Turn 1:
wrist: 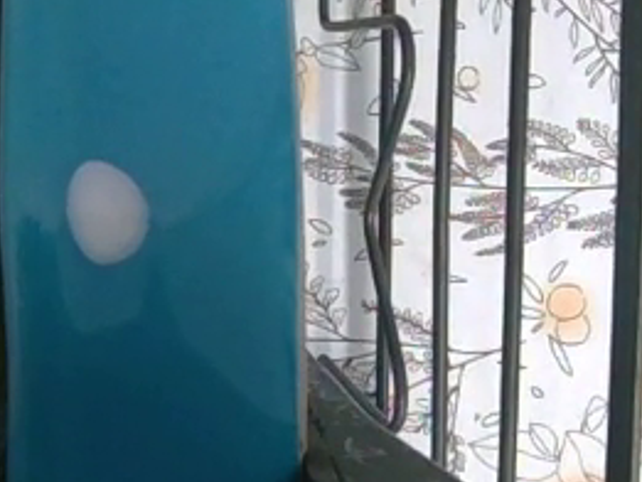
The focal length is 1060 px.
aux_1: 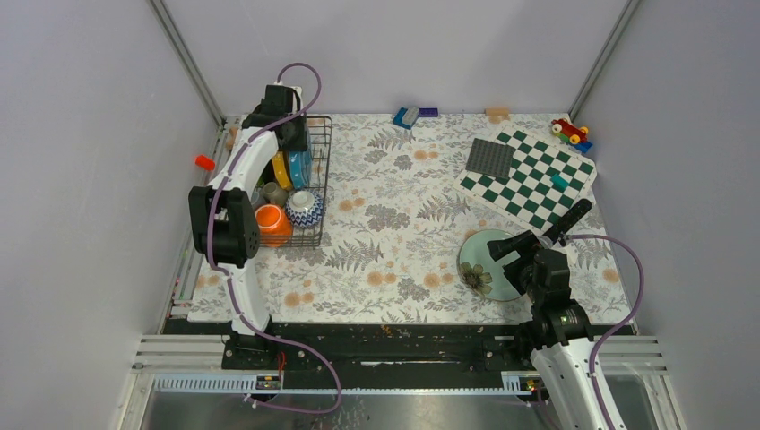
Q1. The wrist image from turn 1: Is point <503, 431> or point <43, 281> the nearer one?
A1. Point <43, 281>

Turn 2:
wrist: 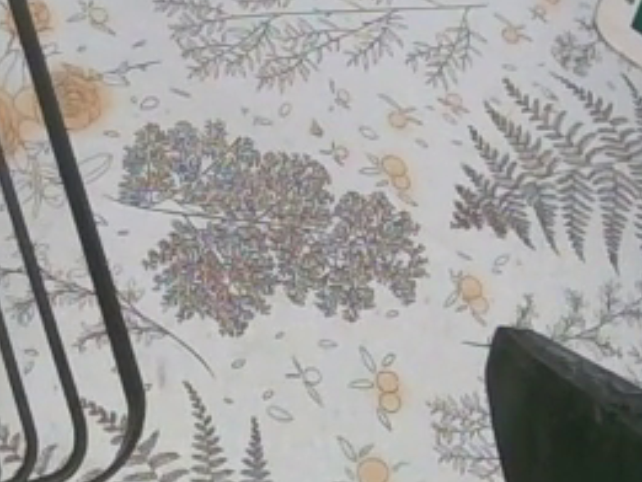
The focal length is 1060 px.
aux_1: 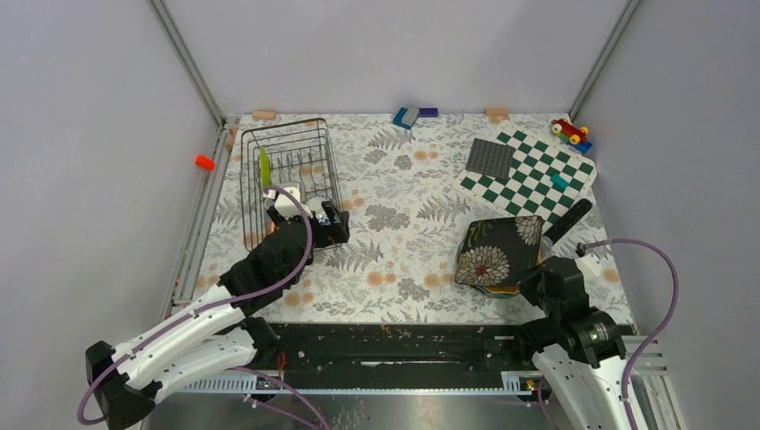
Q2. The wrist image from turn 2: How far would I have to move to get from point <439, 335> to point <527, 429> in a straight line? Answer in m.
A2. Approximately 0.299 metres

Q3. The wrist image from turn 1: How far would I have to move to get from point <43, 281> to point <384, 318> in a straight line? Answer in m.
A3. Approximately 0.185 metres

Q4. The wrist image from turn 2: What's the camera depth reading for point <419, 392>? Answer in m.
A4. Approximately 0.420 metres

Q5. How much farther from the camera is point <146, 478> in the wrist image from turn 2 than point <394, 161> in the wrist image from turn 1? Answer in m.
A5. 0.074 metres

